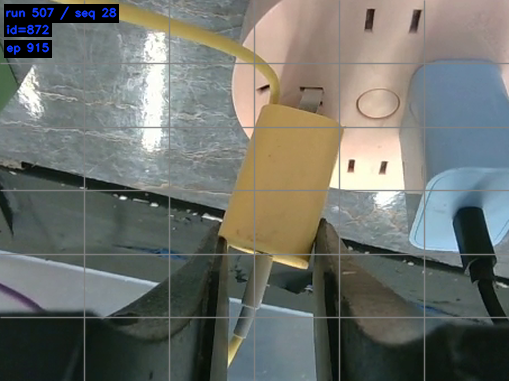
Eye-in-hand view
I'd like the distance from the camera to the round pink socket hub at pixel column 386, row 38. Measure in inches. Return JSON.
{"answer_in": 4.9}
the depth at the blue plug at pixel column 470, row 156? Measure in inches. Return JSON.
{"answer_in": 4.2}
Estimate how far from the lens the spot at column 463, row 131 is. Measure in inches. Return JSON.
{"answer_in": 4.3}
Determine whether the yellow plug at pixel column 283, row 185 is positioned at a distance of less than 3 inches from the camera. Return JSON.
{"answer": false}
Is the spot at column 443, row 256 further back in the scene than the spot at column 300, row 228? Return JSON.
{"answer": true}
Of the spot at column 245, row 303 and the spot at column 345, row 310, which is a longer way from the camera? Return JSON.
{"answer": "spot at column 245, row 303"}
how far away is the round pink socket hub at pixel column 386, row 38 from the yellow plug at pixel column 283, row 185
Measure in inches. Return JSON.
{"answer_in": 2.1}
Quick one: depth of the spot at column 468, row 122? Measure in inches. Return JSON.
{"answer_in": 4.4}
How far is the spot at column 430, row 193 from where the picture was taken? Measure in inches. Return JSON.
{"answer_in": 4.4}
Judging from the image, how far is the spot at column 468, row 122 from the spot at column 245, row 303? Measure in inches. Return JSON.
{"answer_in": 3.0}
